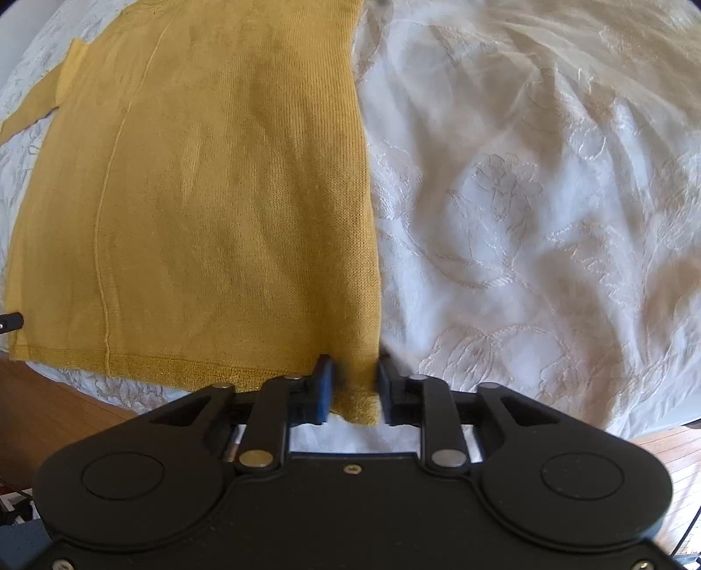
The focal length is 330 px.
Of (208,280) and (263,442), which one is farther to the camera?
(208,280)

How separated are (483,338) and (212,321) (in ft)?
0.456

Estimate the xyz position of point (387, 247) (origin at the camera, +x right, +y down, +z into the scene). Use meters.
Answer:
(0.015, -0.018, 0.151)

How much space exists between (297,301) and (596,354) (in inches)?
6.04

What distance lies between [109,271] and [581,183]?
0.282 m

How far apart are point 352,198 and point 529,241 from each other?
8.6cm

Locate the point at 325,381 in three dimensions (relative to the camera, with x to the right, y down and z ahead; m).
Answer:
(-0.010, 0.031, 0.105)

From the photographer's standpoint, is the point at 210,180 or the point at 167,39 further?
the point at 167,39

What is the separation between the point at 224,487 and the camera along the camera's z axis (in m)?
0.048

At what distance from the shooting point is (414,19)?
0.542 ft

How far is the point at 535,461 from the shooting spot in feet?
0.164

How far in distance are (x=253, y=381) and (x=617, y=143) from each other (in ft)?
0.740

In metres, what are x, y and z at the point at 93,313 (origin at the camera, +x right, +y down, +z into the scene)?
(-0.186, 0.019, 0.177)

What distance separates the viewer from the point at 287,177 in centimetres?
15.5

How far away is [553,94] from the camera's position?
0.127 m

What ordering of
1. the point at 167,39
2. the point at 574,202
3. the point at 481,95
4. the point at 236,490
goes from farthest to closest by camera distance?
1. the point at 167,39
2. the point at 481,95
3. the point at 574,202
4. the point at 236,490

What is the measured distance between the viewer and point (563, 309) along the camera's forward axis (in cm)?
13.4

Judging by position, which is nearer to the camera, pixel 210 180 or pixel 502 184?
pixel 502 184

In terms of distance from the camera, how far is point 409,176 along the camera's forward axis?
0.509 feet

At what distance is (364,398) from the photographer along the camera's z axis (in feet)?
0.425

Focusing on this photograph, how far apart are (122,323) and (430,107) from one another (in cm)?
23.0

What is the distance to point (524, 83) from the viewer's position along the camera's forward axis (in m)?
0.136

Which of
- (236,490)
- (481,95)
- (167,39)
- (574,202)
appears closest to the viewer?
(236,490)
